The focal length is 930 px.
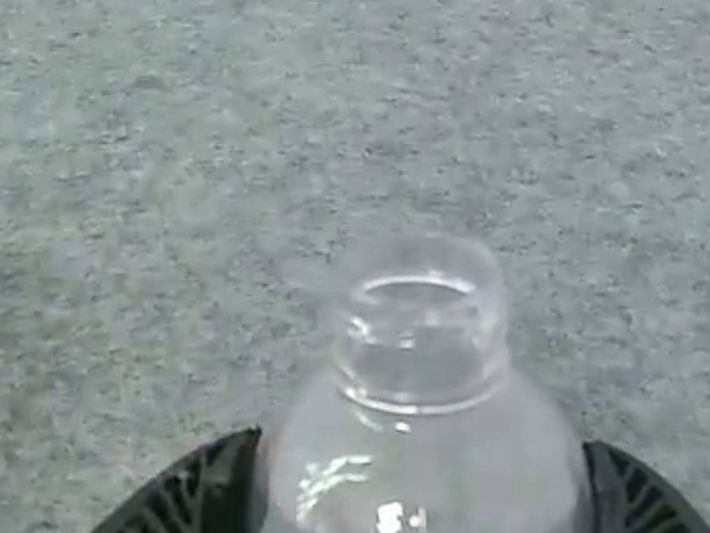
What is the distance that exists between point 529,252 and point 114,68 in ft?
0.594

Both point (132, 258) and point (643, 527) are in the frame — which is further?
point (132, 258)

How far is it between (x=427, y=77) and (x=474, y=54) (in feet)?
0.083

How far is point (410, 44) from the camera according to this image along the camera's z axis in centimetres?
38.3

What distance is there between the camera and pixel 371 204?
0.322m

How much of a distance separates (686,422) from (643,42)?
18.8cm

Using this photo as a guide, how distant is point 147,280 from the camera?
11.73 inches

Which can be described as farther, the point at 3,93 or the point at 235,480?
the point at 3,93

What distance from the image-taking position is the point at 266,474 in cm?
11.9

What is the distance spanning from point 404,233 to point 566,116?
90 millimetres

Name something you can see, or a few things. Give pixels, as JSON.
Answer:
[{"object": "clear bottle", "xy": [420, 439]}]

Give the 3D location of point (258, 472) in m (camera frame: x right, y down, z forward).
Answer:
(-0.012, 0.026, 0.119)

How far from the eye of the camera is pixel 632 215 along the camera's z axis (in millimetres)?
320

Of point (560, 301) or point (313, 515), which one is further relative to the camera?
point (560, 301)

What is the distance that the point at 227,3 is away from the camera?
401 millimetres

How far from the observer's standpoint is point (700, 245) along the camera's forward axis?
1.019 feet

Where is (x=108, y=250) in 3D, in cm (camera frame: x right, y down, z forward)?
(-8.0, -0.5, 30.7)

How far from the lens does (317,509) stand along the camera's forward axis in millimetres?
114
